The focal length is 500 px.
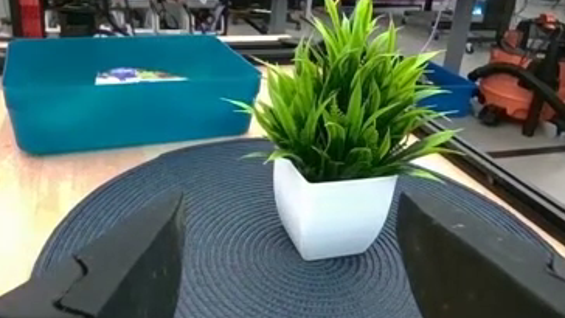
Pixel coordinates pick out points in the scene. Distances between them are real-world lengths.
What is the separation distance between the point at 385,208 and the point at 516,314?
286 mm

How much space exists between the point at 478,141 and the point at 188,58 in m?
2.25

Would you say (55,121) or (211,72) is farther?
(211,72)

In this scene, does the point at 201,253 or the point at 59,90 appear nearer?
the point at 201,253

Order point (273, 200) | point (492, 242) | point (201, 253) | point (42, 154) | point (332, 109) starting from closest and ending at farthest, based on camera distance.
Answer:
point (492, 242) < point (332, 109) < point (201, 253) < point (273, 200) < point (42, 154)

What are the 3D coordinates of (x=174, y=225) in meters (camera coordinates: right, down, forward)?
(-0.020, 0.012, 0.091)

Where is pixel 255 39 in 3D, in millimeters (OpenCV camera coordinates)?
(-46, -199, 825)

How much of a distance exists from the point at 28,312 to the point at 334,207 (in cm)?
28.7

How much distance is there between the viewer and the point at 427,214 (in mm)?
95

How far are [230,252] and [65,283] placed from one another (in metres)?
0.30

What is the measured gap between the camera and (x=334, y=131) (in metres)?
0.31

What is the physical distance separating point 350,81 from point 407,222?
218mm

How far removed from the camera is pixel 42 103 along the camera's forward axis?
1.422 feet

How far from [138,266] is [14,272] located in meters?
0.30

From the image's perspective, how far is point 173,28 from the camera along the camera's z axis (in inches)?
89.74

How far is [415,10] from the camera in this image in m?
3.88

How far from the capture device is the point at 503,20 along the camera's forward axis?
356.4 cm

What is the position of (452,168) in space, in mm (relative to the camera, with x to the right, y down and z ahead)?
(169, 8, 519)

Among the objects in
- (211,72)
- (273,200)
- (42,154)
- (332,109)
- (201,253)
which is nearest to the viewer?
(332,109)

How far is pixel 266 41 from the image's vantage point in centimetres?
82.9

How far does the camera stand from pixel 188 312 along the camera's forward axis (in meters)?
0.31

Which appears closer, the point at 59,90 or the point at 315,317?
the point at 315,317

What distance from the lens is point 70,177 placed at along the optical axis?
1.426ft
